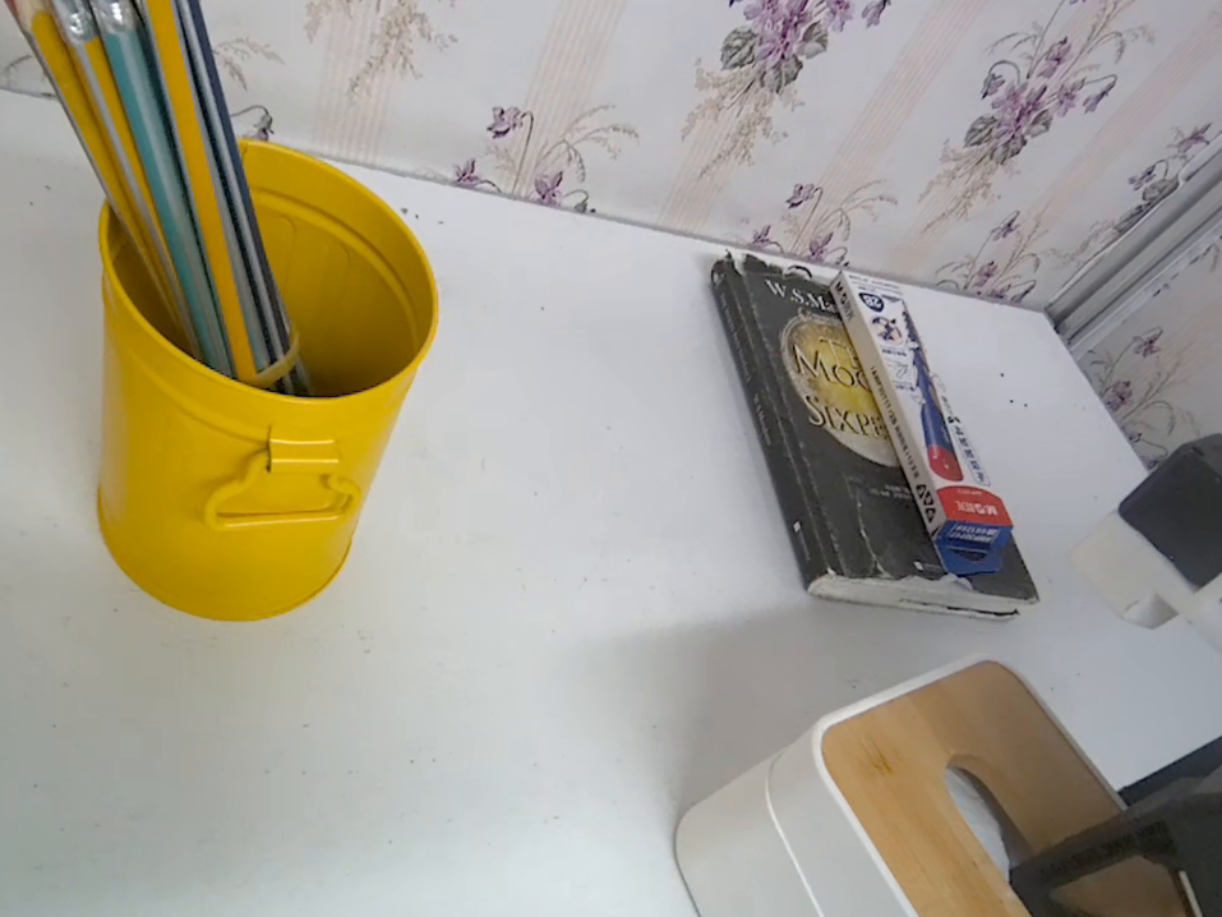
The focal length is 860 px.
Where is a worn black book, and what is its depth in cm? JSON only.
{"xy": [859, 540], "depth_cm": 44.0}
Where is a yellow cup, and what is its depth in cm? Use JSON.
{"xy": [238, 471], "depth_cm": 23.6}
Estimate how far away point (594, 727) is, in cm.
34.1
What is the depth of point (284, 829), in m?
0.275
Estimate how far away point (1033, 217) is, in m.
0.689
